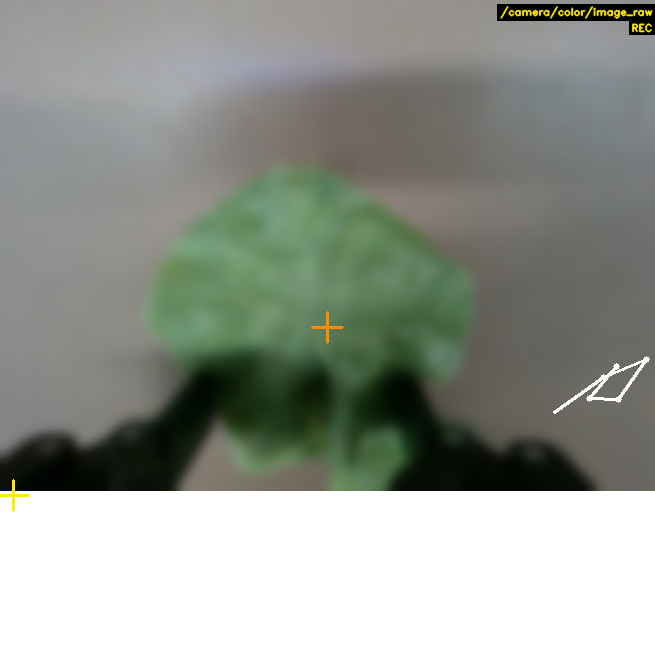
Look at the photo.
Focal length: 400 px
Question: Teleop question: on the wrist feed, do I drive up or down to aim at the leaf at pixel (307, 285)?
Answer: up

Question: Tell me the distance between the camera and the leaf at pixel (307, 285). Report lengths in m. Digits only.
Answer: 0.125

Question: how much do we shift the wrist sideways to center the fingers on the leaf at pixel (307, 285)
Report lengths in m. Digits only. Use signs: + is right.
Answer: 0.003

